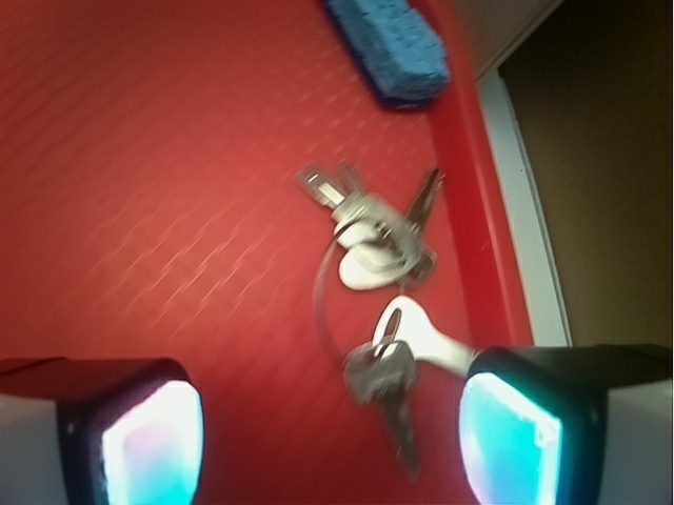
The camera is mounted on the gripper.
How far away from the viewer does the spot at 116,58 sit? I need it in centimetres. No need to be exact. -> About 12 centimetres
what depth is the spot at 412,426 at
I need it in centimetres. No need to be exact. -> About 13 centimetres
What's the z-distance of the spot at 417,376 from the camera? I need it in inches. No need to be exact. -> About 5 inches
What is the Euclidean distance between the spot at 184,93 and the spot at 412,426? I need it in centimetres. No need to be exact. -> About 15 centimetres
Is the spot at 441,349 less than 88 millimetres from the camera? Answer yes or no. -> No
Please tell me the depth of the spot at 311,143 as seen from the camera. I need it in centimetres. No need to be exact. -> About 14 centimetres
